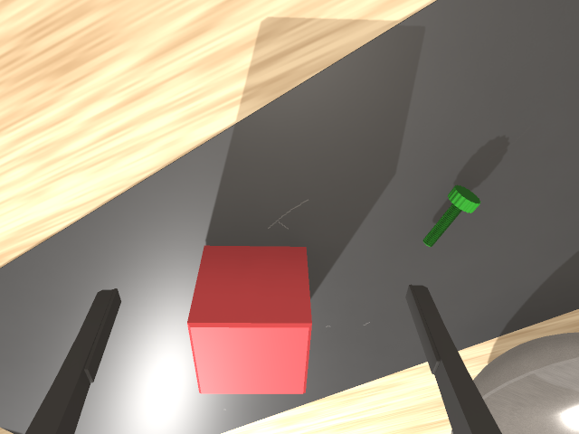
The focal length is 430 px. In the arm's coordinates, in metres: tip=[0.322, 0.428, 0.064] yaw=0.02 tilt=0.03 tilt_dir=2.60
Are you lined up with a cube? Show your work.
Cube: at (251, 320)
Where the gripper would land: (270, 178)
Offset right in the picture ≈ -0.007 m
Offset up in the picture ≈ -0.043 m
Picture right, in the arm's axes = (cos(yaw), sin(yaw)) = (cos(0.02), sin(0.02)) = (1.000, 0.020)
Picture up, in the arm's axes = (-sin(yaw), cos(yaw)) = (-0.020, 1.000)
Move = offset right · picture right + offset up · picture up = -0.007 · (1.000, 0.020) + (-0.043) · (-0.020, 1.000) = (-0.006, -0.043) m
Goal = tip + move = (0.322, 0.428) + (-0.006, -0.043) = (0.316, 0.385) m
Distance to move = √((-0.006)² + (-0.043)²) = 0.043 m
Lined up (within 0.02 m)? 0.043 ≥ 0.02, so no
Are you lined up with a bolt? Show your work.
Bolt: at (460, 203)
Where the gripper would land: (270, 178)
Offset right in the picture ≈ 0.091 m
Offset up in the picture ≈ -0.005 m
Picture right, in the arm's axes = (cos(yaw), sin(yaw)) = (cos(0.02), sin(0.02)) = (1.000, 0.020)
Picture up, in the arm's axes = (-sin(yaw), cos(yaw)) = (-0.020, 1.000)
Move = offset right · picture right + offset up · picture up = 0.091 · (1.000, 0.020) + (-0.005) · (-0.020, 1.000) = (0.091, -0.003) m
Goal = tip + move = (0.322, 0.428) + (0.091, -0.003) = (0.413, 0.425) m
Distance to move = √(0.091² + (-0.003)²) = 0.091 m
Lined up (within 0.02 m)? 0.091 ≥ 0.02, so no
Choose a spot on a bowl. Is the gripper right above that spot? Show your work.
Bowl: at (536, 392)
Where the gripper would land: (270, 178)
Offset right in the picture ≈ 0.198 m
Offset up in the picture ≈ -0.182 m
Picture right, in the arm's axes = (cos(yaw), sin(yaw)) = (cos(0.02), sin(0.02)) = (1.000, 0.020)
Picture up, in the arm's axes = (-sin(yaw), cos(yaw)) = (-0.020, 1.000)
Move = offset right · picture right + offset up · picture up = 0.198 · (1.000, 0.020) + (-0.182) · (-0.020, 1.000) = (0.202, -0.178) m
Goal = tip + move = (0.322, 0.428) + (0.202, -0.178) = (0.524, 0.250) m
Distance to move = √(0.202² + (-0.178)²) = 0.269 m
Lined up (within 0.02 m)? 0.269 ≥ 0.02, so no
